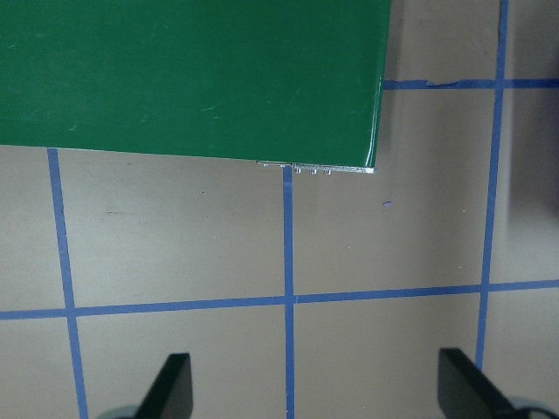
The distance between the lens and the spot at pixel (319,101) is 363 millimetres.
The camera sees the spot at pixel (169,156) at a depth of 428 millimetres.
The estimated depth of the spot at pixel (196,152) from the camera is 360 millimetres.
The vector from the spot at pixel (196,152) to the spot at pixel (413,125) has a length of 241 millimetres.
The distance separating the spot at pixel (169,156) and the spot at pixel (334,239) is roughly 203 millimetres.
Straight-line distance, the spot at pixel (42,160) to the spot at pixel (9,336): 204 millimetres.
